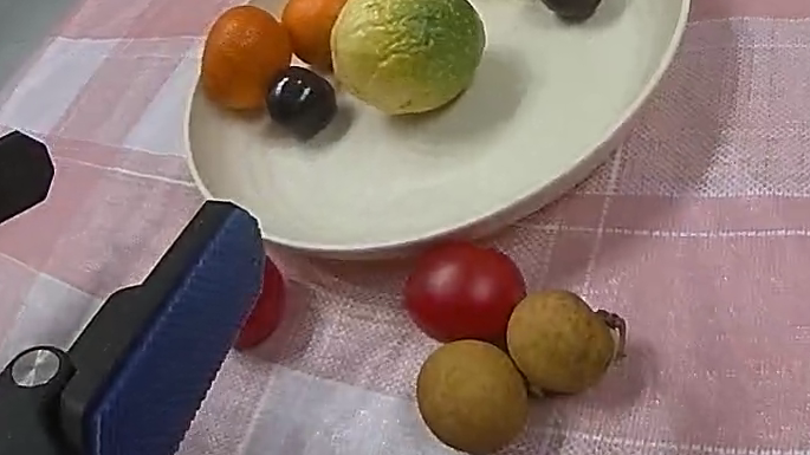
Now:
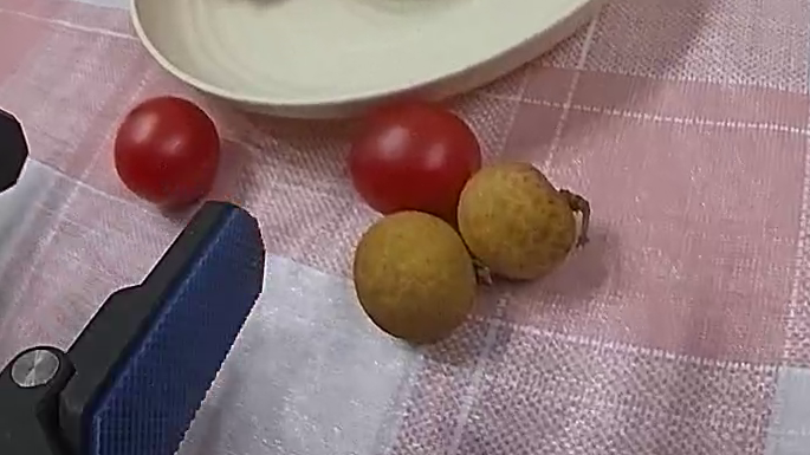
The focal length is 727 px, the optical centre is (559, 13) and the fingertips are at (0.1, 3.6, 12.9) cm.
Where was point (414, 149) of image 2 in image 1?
[463, 283]
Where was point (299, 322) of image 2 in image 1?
[371, 441]
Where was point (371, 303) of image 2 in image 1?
[434, 422]
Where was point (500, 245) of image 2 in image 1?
[545, 368]
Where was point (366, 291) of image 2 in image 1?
[429, 412]
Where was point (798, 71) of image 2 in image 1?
out of view
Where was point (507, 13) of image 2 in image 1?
[539, 151]
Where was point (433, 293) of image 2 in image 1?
[490, 410]
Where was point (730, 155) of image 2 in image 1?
[752, 263]
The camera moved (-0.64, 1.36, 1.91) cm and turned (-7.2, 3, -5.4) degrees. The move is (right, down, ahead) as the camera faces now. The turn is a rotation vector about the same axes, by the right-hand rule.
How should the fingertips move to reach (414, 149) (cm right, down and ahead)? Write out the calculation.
Match in image 1: (463, 283)
Lens distortion: too large to triangulate
Estimated depth ≈ 17.4 cm
Right of the camera = (x - centre x) × depth / focal length = (414 - 559) × 17.4 / 727 = -3.5 cm
Down from the camera = (y - centre y) × depth / focal length = (149 - 13) × 17.4 / 727 = 3.3 cm
From the fingertips = (right, down, depth) - fingertips = (-3.5, 3.3, 17.4) - (0.1, 3.6, 12.9) = (-3.6, -0.3, 4.5) cm
Between the fingers? no
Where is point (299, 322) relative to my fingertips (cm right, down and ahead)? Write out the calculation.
Match in image 1: (371, 441)
Lens distortion: too large to triangulate
Estimated depth ≈ 17.1 cm
Right of the camera ≈ -6.9 cm
Down from the camera ≈ 8.2 cm
From the fingertips = (right, down, depth) - fingertips = (-6.9, 8.2, 17.1) - (0.1, 3.6, 12.9) = (-7.0, 4.6, 4.2) cm
Between the fingers? no
